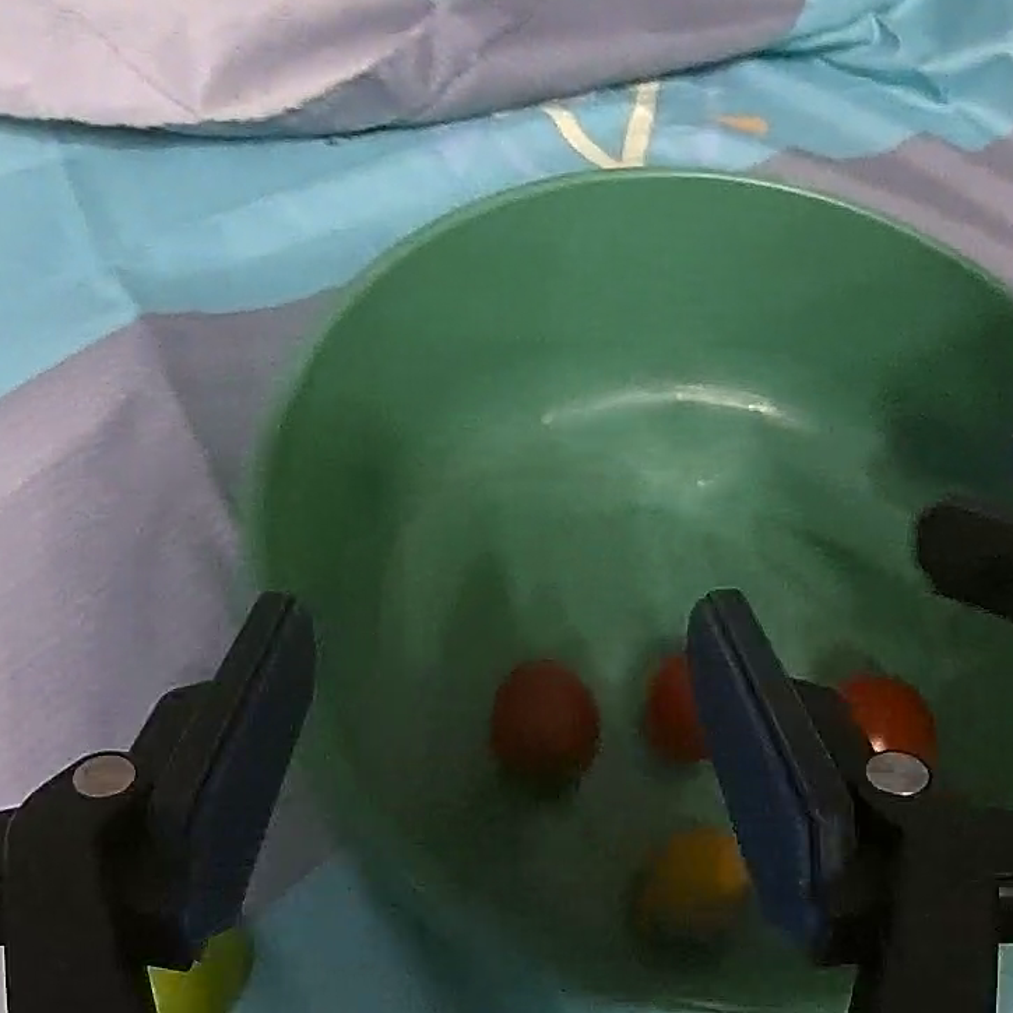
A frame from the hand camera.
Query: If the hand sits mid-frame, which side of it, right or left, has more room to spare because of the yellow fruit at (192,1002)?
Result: Right.
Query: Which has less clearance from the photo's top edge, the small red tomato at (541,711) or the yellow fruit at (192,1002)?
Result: The small red tomato.
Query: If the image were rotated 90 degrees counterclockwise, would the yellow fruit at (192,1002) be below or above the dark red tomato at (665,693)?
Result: Below.
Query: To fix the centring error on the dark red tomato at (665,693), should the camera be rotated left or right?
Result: Right.
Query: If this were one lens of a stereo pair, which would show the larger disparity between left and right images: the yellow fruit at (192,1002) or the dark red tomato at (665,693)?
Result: The yellow fruit.
